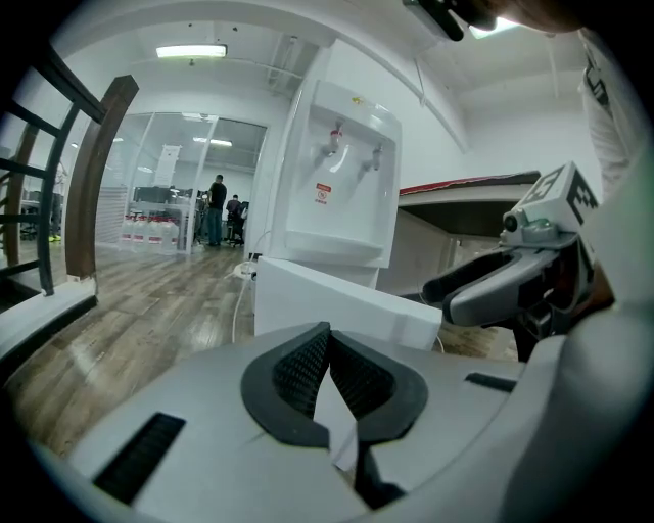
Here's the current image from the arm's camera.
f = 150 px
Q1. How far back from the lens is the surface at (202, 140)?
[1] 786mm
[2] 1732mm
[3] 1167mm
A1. [2]

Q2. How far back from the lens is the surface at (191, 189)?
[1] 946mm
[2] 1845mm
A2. [2]

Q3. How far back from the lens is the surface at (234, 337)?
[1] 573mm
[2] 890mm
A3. [1]

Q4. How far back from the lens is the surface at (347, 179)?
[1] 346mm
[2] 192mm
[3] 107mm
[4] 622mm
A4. [1]

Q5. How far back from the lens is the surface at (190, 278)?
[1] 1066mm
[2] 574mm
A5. [1]

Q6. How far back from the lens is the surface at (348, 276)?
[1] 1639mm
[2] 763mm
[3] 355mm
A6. [3]

